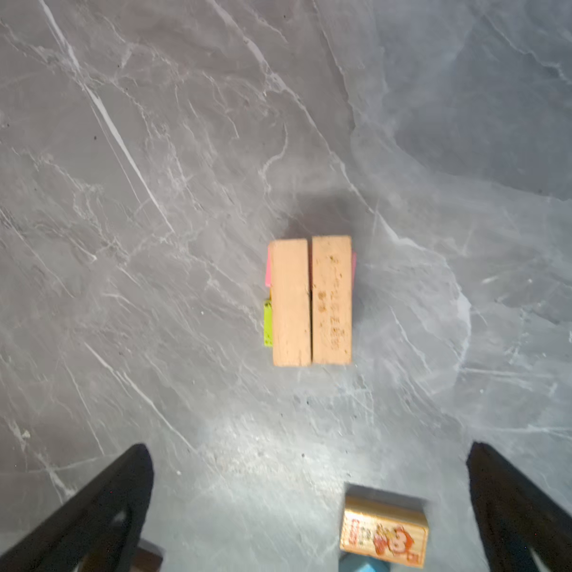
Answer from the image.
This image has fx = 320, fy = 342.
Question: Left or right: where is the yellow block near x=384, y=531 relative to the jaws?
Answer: Right.

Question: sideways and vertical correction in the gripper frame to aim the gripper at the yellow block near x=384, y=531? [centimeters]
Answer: Right: 5.5 centimeters and down: 16.7 centimeters.

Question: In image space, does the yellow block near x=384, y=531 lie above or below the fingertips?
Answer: Below.

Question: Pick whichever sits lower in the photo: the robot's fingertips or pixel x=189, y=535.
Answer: Pixel x=189, y=535.

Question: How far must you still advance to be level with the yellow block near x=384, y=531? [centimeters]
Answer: 6.6 centimeters.

